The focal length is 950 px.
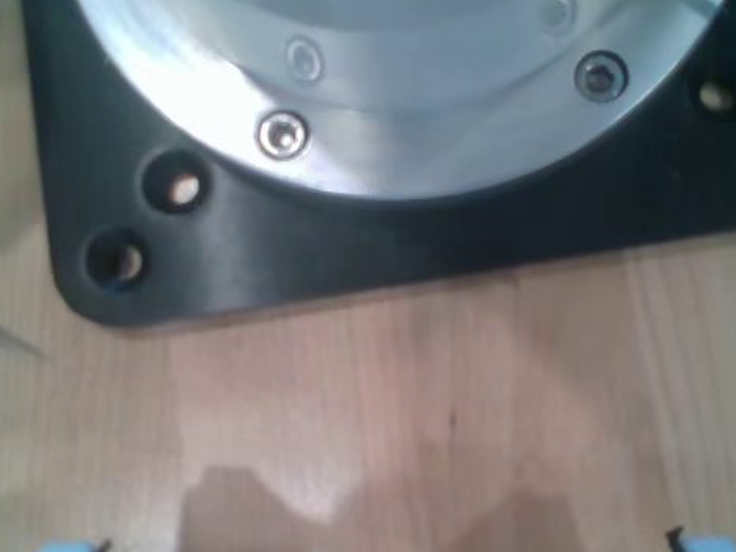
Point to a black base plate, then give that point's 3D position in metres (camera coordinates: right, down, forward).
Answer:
[372, 261], at (0.001, -0.003, 0.170)

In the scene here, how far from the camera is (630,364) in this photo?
16.6 cm

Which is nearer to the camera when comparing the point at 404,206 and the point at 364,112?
the point at 364,112

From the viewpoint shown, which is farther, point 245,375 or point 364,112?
point 245,375

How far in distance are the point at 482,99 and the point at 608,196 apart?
0.035 m

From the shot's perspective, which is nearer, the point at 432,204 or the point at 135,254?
the point at 432,204

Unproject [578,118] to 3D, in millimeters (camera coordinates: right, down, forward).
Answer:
(33, -25, 151)

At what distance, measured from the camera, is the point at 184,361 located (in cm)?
17.7

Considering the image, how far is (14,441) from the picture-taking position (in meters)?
0.179

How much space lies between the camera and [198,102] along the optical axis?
6.35 inches

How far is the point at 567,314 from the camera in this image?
0.554 feet

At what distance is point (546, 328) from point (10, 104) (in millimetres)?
110

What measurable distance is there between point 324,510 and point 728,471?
7.1 cm

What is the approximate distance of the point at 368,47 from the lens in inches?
4.40

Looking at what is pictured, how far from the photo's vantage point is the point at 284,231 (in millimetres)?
173

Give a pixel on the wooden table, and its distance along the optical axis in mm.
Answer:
(452, 392), 170 mm

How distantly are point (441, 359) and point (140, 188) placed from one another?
0.063 metres

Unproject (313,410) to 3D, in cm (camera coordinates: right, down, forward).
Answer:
(-1.0, 2.4, 17.2)

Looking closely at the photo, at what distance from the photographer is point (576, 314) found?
0.553 feet
